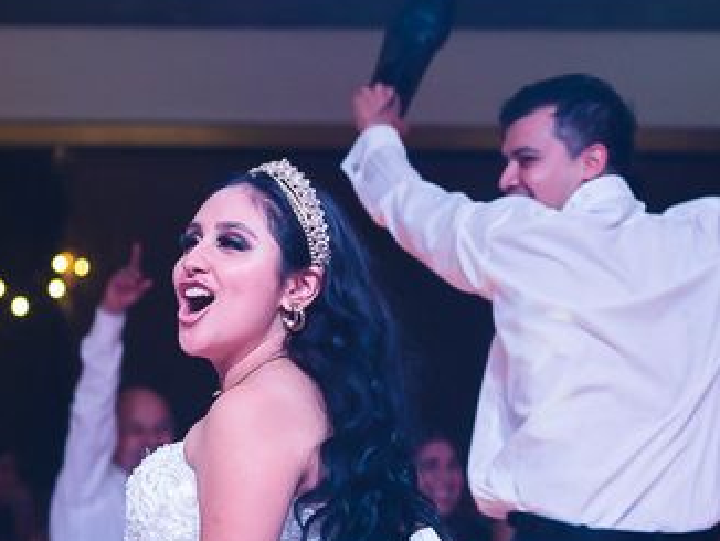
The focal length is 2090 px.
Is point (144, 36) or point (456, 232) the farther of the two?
point (144, 36)

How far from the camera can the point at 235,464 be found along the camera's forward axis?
247 cm

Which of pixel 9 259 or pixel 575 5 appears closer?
pixel 575 5

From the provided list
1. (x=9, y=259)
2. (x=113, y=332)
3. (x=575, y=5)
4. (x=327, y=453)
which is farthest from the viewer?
(x=9, y=259)

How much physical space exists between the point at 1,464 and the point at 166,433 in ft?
5.90

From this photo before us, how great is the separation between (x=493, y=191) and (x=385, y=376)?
4931mm

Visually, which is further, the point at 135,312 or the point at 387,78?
the point at 135,312

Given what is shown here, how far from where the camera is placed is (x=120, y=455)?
602 centimetres

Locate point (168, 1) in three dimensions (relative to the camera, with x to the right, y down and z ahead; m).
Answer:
(-0.63, -0.89, 6.89)

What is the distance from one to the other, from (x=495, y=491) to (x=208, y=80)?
3.49 meters

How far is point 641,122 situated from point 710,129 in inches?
9.2

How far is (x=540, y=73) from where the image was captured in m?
6.82

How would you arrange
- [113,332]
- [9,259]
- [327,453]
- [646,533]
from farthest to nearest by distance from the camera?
[9,259]
[113,332]
[646,533]
[327,453]

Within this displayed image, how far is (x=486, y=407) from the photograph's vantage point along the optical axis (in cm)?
371

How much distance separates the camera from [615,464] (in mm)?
3541

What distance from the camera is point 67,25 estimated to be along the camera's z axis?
692cm

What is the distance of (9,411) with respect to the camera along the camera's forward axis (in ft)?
27.1

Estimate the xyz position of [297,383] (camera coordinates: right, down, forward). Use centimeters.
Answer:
(-8, 14, 264)

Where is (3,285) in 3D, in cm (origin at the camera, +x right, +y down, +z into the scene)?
(-141, 6, 826)

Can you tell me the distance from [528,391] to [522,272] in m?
0.22

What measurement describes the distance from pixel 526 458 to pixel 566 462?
7 centimetres

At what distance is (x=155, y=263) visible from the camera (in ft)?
25.4

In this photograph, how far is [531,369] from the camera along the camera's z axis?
3.62 meters
